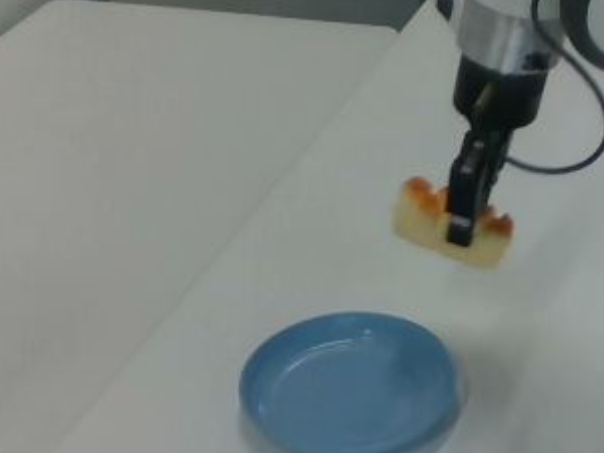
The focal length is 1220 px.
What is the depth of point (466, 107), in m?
1.013
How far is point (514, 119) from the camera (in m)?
1.008
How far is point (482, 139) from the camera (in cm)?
101.9
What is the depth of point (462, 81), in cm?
100.8
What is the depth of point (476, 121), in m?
1.012
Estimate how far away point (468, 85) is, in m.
1.002
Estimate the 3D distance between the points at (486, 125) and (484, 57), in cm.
6.2
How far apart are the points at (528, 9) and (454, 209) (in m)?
0.188
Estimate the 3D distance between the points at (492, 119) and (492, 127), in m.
0.007
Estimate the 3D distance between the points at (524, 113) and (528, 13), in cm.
9.5
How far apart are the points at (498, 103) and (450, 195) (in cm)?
8.9
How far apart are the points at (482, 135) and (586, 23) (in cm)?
18.4
